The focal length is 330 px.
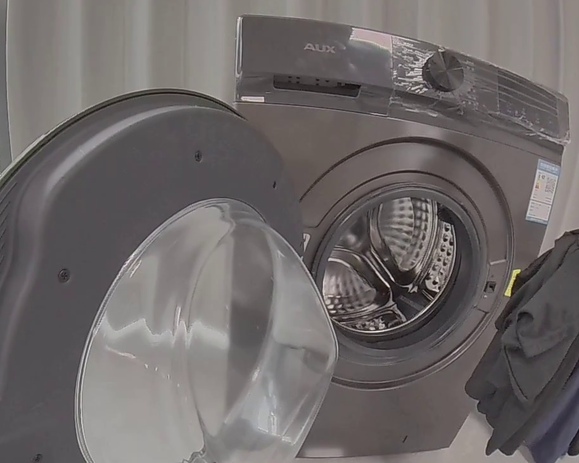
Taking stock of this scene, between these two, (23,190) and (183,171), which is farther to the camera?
(183,171)

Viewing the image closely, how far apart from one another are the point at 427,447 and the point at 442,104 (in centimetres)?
73.8

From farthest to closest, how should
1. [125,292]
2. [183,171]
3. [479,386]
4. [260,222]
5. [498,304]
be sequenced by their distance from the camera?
[498,304] > [479,386] > [260,222] > [183,171] > [125,292]

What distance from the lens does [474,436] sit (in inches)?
30.29

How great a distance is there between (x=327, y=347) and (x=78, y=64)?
972 millimetres

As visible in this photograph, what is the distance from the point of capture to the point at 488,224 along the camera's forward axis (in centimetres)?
55.0

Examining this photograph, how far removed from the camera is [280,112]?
450mm

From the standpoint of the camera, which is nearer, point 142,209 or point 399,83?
point 142,209

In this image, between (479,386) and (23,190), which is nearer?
(23,190)

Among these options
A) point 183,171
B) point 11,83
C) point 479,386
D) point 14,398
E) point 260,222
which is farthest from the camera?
point 11,83

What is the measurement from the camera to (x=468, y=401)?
0.658m

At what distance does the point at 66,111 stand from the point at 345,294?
3.058 ft

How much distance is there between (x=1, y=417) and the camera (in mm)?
110

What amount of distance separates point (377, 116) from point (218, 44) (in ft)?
1.968

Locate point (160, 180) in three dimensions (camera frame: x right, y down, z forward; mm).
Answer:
(-80, -34, 201)

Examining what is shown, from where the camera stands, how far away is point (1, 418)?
0.361 feet

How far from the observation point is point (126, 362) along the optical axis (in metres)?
0.187

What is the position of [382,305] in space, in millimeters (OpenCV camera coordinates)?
(244, 183, 839)

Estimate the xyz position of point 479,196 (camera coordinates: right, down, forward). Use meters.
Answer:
(0.317, -0.066, 0.534)

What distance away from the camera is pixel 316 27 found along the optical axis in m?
0.430

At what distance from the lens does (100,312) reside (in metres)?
0.169

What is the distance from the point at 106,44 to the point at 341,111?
2.427 ft

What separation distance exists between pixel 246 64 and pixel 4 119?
0.957 meters
